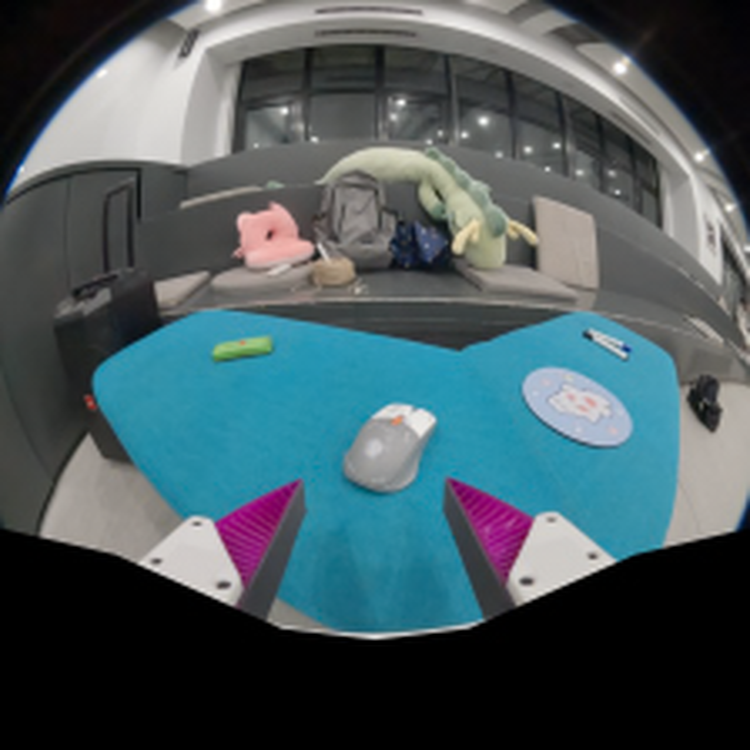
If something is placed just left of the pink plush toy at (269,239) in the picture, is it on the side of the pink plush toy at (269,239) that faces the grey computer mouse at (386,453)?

no

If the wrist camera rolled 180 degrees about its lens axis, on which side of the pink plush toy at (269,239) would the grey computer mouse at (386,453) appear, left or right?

left

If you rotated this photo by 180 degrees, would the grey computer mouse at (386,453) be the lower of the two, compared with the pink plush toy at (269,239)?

no

